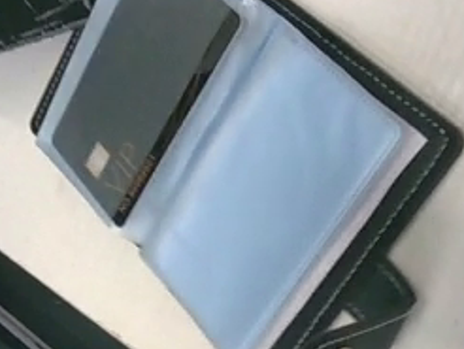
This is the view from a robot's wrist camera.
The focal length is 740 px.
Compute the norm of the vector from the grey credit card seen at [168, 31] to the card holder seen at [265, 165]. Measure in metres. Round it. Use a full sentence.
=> Taking depth into account, the grey credit card seen at [168, 31] and the card holder seen at [265, 165] are 0.06 m apart.
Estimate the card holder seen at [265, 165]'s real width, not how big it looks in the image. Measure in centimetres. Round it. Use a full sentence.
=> Width-wise, the card holder seen at [265, 165] comes in at 10 cm.
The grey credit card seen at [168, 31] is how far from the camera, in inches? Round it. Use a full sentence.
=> The grey credit card seen at [168, 31] sits 10 in from the camera.
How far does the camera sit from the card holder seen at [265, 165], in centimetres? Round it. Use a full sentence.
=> The card holder seen at [265, 165] is at a depth of 23 cm.
